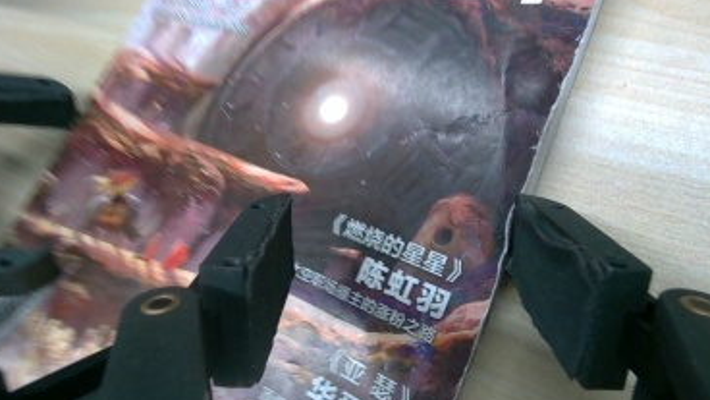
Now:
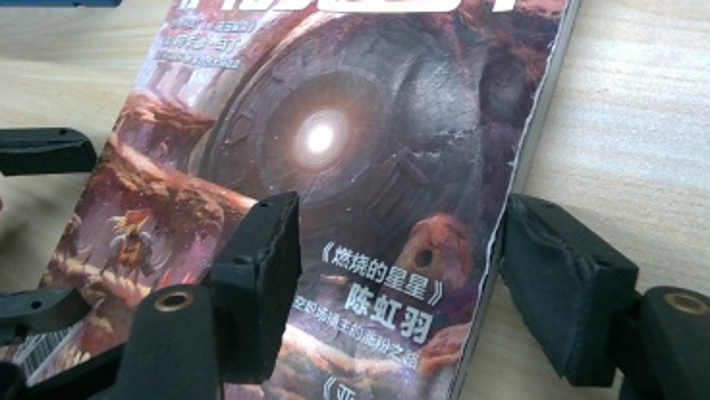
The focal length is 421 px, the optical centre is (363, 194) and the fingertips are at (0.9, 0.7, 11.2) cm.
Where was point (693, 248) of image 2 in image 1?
[701, 238]
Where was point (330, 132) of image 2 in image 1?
[345, 104]
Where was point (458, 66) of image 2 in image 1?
[484, 52]
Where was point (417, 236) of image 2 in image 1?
[437, 214]
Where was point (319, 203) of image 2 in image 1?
[330, 175]
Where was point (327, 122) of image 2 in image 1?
[342, 94]
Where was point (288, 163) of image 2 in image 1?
[298, 132]
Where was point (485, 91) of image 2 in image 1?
[510, 79]
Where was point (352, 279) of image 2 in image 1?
[365, 253]
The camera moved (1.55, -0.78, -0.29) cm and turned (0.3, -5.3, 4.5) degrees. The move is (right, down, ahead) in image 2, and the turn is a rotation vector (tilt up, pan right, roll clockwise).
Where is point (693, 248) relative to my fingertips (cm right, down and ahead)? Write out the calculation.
Match in image 1: (701, 238)
Lens distortion: small
With the camera's turn undone = (701, 238) rotated by (-0.3, 5.3, -4.5) degrees = (773, 214)
Parallax in x = 773 - 693 = 80 px
Pixels from centre = 773 - 363 = 410 px
Depth = (focal length * move right - pixels from centre * move ahead) / parallax = (421 * 1.55 - 410 * (-0.29)) / 80 = (652.55 - (-118.9)) / 80 = 771.45 / 80 = 9.6 cm
Right of the camera = (x - centre x) * depth / focal length = (693 - 363) * 9.6 / 421 = 7.5 cm
Down from the camera = (y - centre y) * depth / focal length = (248 - 194) * 9.6 / 421 = 1.2 cm
Offset = (right, down, depth) - fingertips = (7.5, 1.2, 9.6) - (0.9, 0.7, 11.2) = (6.6, 0.5, -1.6) cm
Would closing now pinch that exact spot? no
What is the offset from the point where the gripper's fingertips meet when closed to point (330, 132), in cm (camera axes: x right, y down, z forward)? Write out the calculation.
Match in image 1: (345, 104)
Lens distortion: small
With the camera's turn undone = (345, 104) rotated by (-0.3, 5.3, -4.5) degrees = (377, 106)
Parallax in x = 377 - 330 = 47 px
Pixels from centre = 377 - 363 = 14 px
Depth = (focal length * move right - pixels from centre * move ahead) / parallax = (421 * 1.55 - 14 * (-0.29)) / 47 = (652.55 - (-4.06)) / 47 = 656.61 / 47 = 14.0 cm
Right of the camera = (x - centre x) * depth / focal length = (330 - 363) * 14.0 / 421 = -1.1 cm
Down from the camera = (y - centre y) * depth / focal length = (132 - 194) * 14.0 / 421 = -2.1 cm
Offset = (right, down, depth) - fingertips = (-1.1, -2.1, 14.0) - (0.9, 0.7, 11.2) = (-2.0, -2.8, 2.8) cm
Would closing now pinch that exact spot? no
